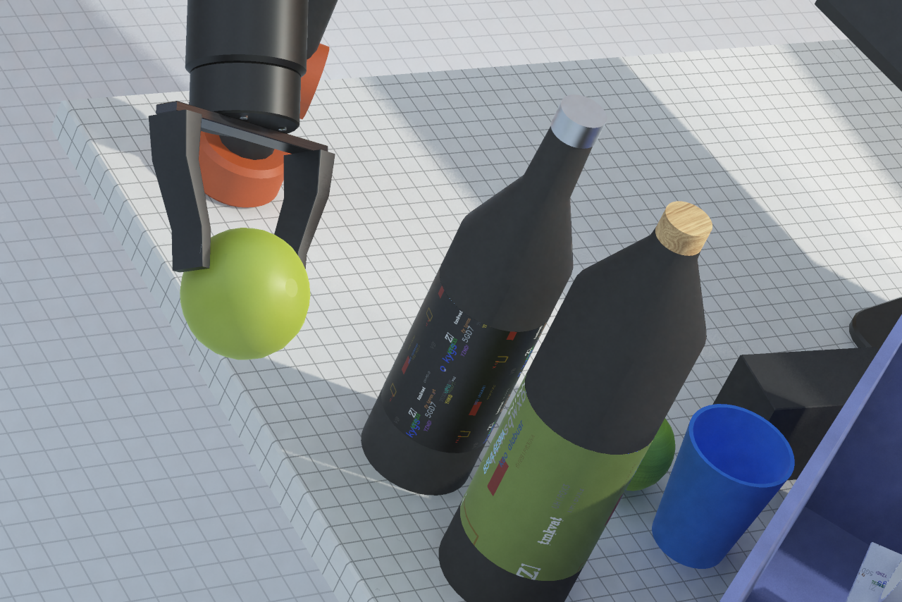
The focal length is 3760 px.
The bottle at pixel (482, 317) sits 2.34 m from the camera.
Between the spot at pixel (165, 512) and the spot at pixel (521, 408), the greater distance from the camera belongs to the spot at pixel (165, 512).
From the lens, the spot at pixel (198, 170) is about 2.12 m away.
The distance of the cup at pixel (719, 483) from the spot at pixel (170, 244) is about 0.41 m.
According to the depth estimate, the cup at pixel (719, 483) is 2.42 m from the camera.
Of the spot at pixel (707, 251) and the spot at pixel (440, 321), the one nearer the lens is the spot at pixel (440, 321).
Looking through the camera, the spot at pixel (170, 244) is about 2.53 m away.
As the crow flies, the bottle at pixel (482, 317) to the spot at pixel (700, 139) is 0.54 m.
